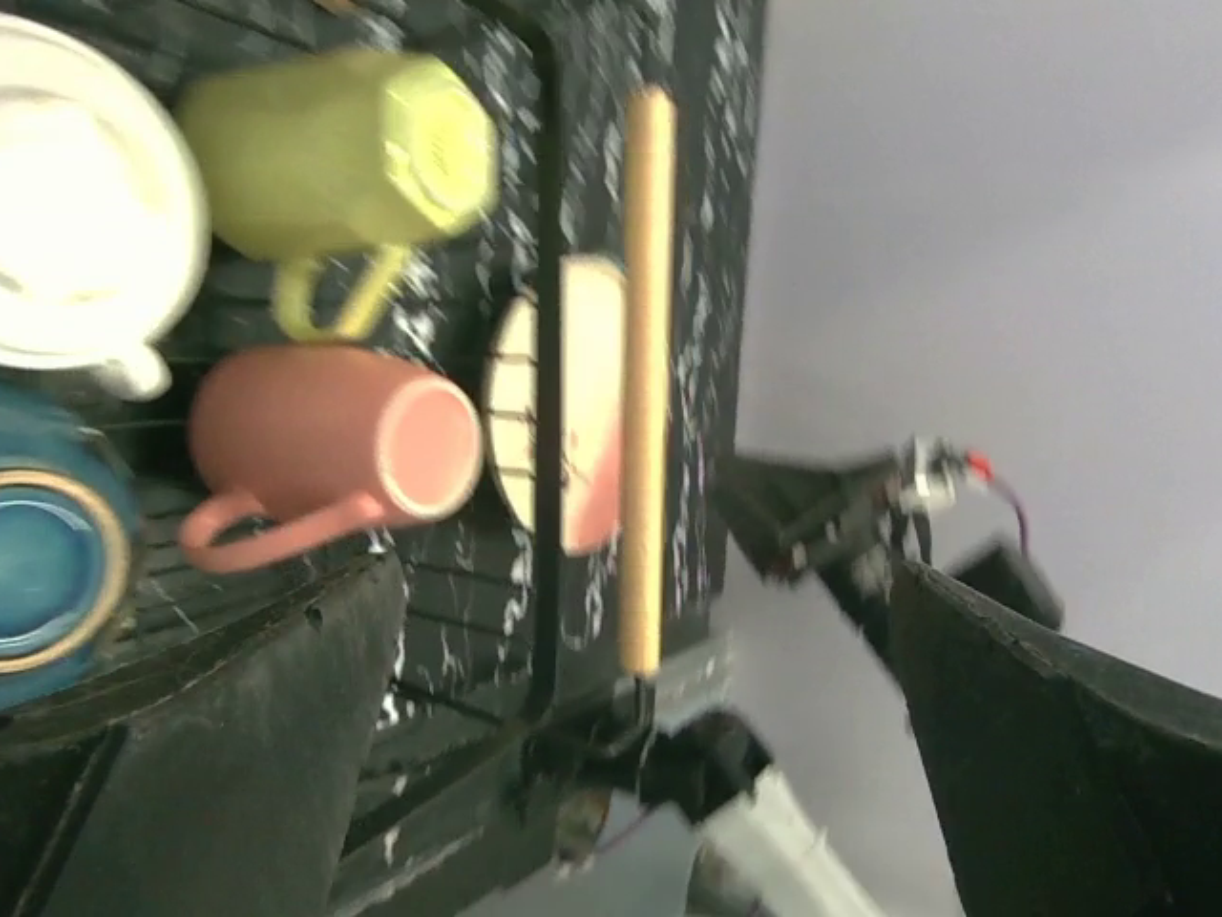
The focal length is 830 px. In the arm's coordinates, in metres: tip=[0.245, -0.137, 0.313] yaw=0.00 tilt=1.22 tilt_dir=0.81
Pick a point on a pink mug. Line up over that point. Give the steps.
Pink mug: at (335, 438)
Where the gripper would land: (31, 482)
Gap right in the image ~ 0.098 m
Gap up in the image ~ 0.006 m
Image right, in the arm's axes = (cos(yaw), sin(yaw)) = (cos(0.00), sin(0.00)) = (1.000, 0.000)
Image up, in the arm's axes = (-sin(yaw), cos(yaw)) = (0.000, 1.000)
Move = gap right * image right + gap up * image up = 0.098 * (1.000, 0.000) + 0.006 * (0.000, 1.000) = (0.098, 0.006) m
New position = tip + move = (0.245, -0.137) + (0.098, 0.006) = (0.343, -0.131) m
Distance to move = sqrt(0.098**2 + 0.006**2) = 0.098 m
Already lined up (within 0.02 m)? 0.098 >= 0.02, so no
